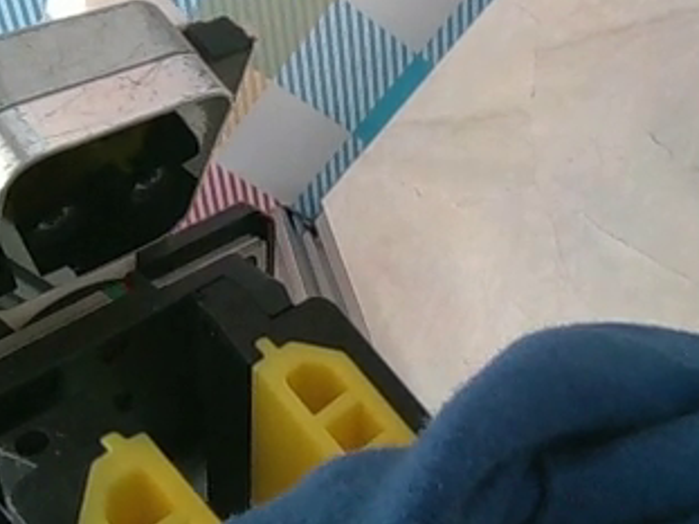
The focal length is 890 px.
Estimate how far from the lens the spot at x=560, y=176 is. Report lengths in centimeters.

roughly 50.5 centimeters

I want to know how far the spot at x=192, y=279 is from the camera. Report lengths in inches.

roughly 7.4 inches

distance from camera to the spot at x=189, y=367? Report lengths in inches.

roughly 7.4 inches

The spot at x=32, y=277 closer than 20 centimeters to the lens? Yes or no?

yes

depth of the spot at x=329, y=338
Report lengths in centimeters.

roughly 18.2 centimeters

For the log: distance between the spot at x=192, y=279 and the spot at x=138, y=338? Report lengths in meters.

roughly 0.019 meters

